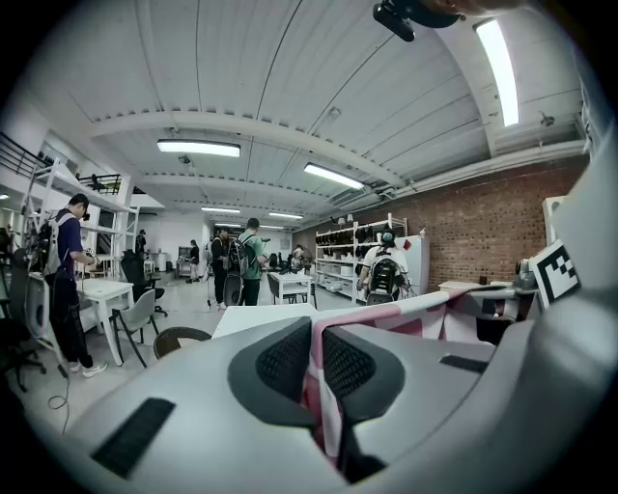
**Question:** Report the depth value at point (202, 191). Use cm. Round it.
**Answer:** I'd estimate 335 cm.

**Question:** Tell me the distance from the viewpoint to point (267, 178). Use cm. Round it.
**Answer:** That's 312 cm.

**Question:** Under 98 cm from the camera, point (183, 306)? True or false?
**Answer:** false

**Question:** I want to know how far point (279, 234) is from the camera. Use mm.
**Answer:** It's 5567 mm away.

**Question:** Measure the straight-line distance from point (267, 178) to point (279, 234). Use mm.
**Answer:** I get 2719 mm.

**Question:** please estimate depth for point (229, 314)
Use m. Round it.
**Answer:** Around 0.90 m.

